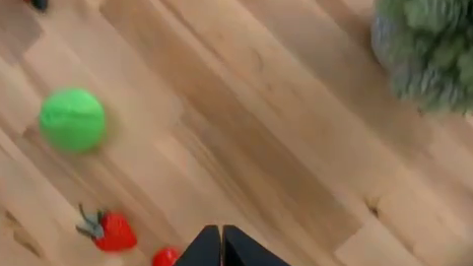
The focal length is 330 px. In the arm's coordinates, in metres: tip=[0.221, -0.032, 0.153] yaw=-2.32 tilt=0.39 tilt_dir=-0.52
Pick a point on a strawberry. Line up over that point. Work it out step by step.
Strawberry: pixel (110, 231)
Spot straight below the gripper: (222, 209)
Gap right in the image ≈ -0.088 m
Gap up in the image ≈ -0.017 m
Image right, in the arm's axes = (cos(yaw), sin(yaw)) = (cos(-2.32), sin(-2.32)) = (-0.681, -0.732)
Image up, in the arm's axes = (-sin(yaw), cos(yaw)) = (0.732, -0.681)
Move = gap right · image right + gap up · image up = -0.088 · (-0.681, -0.732) + (-0.017) · (0.732, -0.681) = (0.047, 0.076) m
Target = tip + move = (0.221, -0.032) + (0.047, 0.076) = (0.268, 0.044) m
Distance to move = √(0.047² + 0.076²) = 0.089 m
Lined up before the move (within 0.02 m)? 0.089 ≥ 0.02, so no
